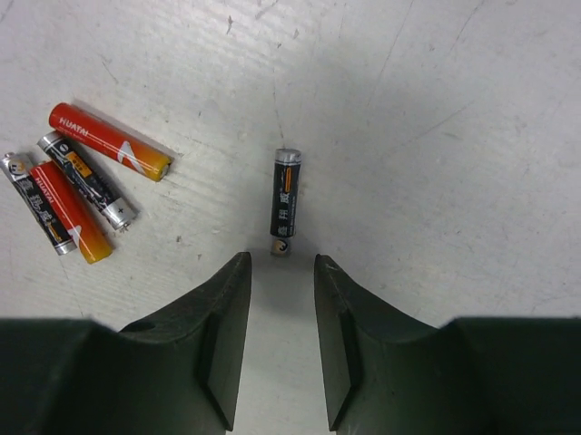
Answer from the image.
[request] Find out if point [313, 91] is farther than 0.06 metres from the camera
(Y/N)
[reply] Y
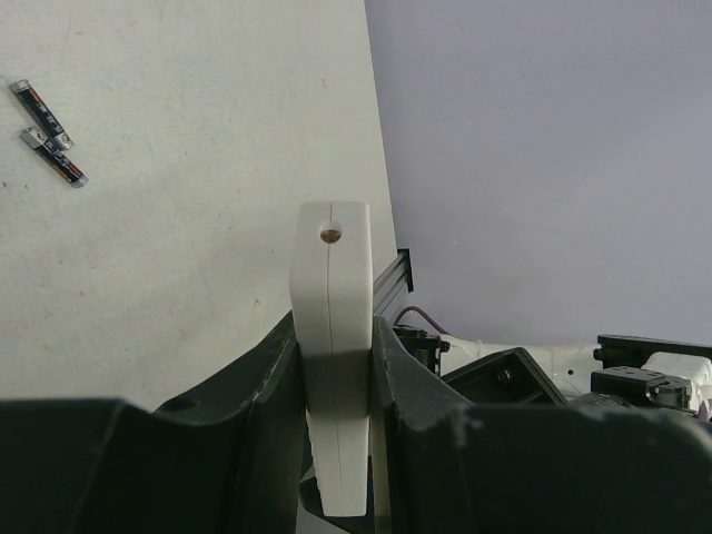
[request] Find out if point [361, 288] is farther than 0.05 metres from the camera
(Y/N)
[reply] Y
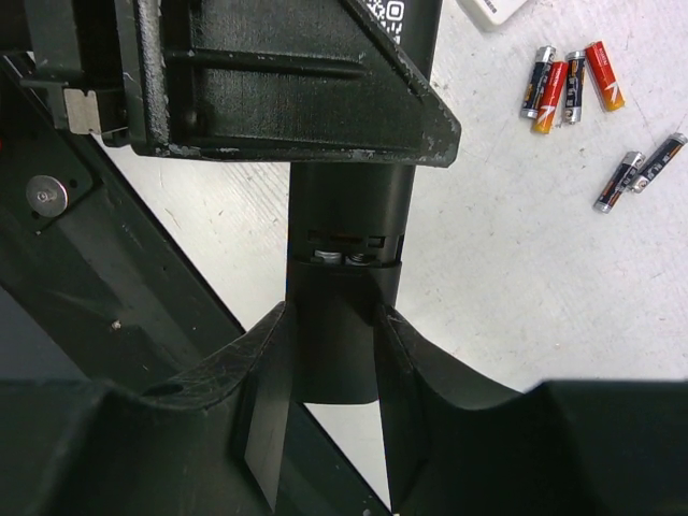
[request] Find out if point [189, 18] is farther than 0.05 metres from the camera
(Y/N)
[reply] Y
